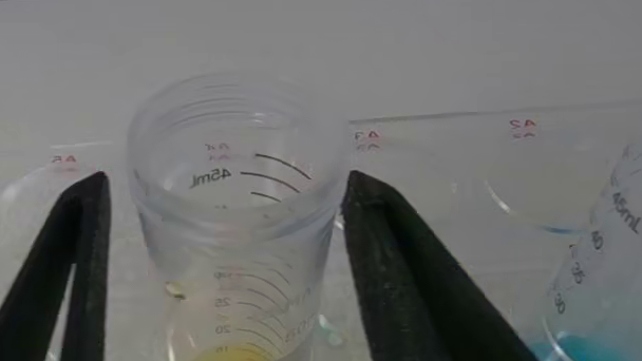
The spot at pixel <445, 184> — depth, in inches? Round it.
10 inches or so.
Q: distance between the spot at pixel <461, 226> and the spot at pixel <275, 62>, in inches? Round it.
Just about 4 inches.
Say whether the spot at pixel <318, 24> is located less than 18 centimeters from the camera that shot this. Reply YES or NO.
NO
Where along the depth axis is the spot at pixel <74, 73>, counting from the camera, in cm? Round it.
It's roughly 29 centimeters from the lens.
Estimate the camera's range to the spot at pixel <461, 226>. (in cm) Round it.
The camera is 25 centimeters from the spot at pixel <461, 226>.
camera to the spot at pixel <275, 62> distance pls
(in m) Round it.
The depth is 0.30 meters.
